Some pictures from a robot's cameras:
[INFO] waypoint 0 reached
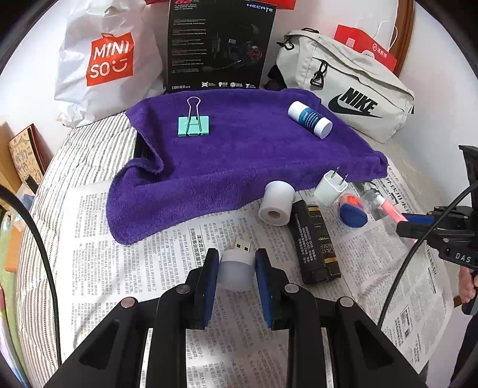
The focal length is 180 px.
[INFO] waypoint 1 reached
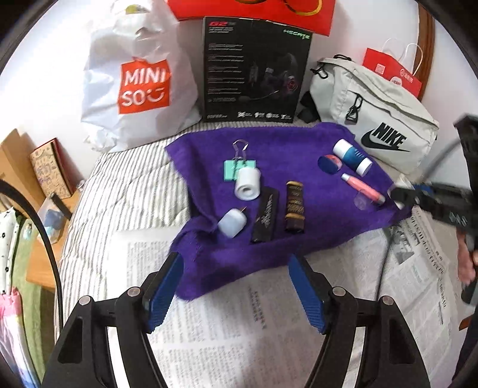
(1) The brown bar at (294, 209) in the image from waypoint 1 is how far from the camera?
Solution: 8.3 inches.
